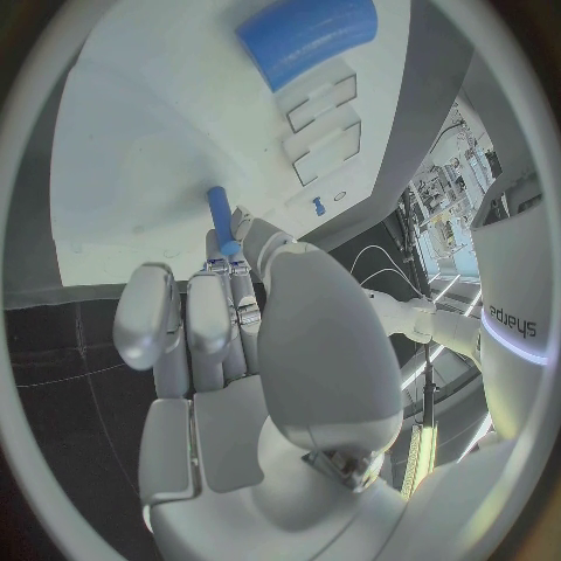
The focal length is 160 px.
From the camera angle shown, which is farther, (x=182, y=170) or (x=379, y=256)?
(x=379, y=256)

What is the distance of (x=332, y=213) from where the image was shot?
0.298 metres

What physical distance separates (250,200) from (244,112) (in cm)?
8.9

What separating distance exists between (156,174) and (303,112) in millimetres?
109

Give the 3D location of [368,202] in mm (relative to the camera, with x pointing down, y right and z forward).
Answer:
(-153, 233, 335)

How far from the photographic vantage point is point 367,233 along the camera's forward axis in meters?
0.679

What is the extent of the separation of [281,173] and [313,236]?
27.8 centimetres

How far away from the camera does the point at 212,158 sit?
10.1 centimetres

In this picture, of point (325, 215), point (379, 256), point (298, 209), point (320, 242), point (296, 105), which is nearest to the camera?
point (296, 105)

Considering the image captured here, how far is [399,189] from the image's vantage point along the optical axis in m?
0.333

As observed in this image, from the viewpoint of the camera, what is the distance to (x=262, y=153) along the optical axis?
0.388ft

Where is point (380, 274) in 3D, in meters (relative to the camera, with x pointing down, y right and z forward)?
(-0.020, 0.504, 0.655)

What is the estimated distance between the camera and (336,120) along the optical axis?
0.093 metres

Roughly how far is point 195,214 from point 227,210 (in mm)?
50

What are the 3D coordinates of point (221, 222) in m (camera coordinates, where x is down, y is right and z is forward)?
(-0.036, -0.042, 0.116)

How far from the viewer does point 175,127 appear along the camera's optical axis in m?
0.067

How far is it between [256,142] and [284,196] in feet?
0.282

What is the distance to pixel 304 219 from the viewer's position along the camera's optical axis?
0.265 metres

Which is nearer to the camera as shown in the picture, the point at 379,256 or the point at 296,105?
the point at 296,105

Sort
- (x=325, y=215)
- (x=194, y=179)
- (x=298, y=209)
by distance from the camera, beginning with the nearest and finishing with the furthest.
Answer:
(x=194, y=179)
(x=298, y=209)
(x=325, y=215)

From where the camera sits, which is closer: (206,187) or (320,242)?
(206,187)

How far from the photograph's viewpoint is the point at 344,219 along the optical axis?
1.252ft

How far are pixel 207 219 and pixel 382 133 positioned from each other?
0.220m
